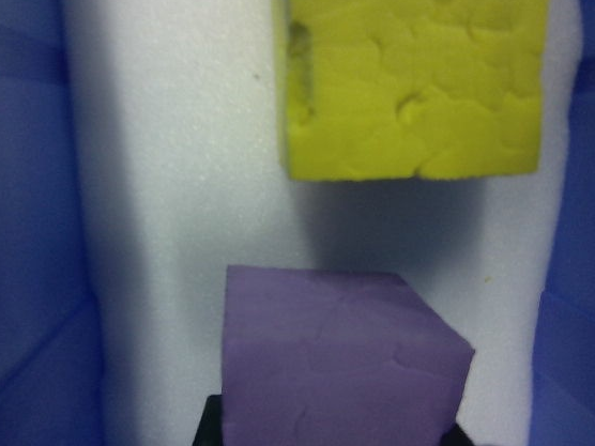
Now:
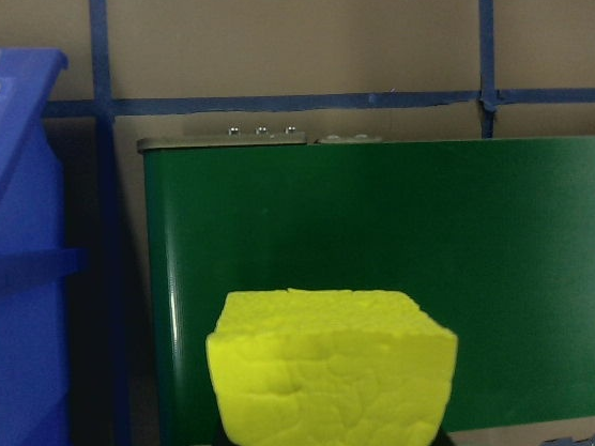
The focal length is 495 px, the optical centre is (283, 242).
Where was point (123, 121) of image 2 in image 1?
out of view
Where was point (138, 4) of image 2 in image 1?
out of view
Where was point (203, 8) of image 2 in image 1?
out of view
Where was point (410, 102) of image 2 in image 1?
out of view
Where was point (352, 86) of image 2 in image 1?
out of view
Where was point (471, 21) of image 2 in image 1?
out of view
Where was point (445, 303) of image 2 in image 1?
out of view
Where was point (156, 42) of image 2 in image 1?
out of view
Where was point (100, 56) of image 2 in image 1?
out of view
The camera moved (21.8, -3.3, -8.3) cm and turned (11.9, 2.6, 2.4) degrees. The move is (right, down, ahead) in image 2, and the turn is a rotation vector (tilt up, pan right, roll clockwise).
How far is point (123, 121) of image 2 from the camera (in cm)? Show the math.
Same point in image 1: out of view, so can't triangulate
Depth ≈ 30.5 cm
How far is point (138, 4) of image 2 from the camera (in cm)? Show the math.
Same point in image 1: out of view, so can't triangulate
Depth ≈ 30.4 cm
